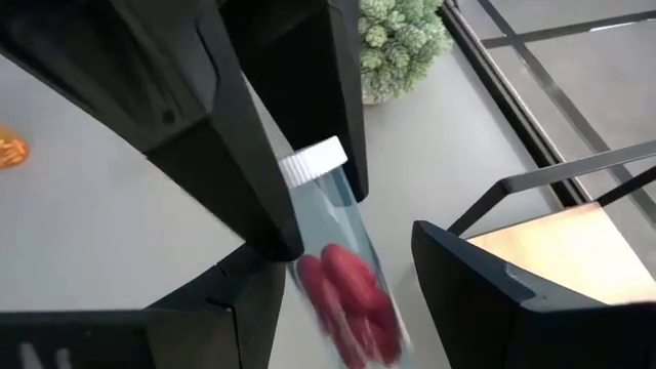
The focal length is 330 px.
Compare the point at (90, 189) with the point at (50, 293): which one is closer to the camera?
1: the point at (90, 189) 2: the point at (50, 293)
2
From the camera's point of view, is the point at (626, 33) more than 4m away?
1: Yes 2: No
2
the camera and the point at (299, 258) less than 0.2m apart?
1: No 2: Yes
2
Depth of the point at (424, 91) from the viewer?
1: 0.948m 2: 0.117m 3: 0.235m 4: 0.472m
4
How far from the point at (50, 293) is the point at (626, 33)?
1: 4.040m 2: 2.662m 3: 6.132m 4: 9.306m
2
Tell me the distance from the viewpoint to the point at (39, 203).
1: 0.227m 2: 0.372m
2
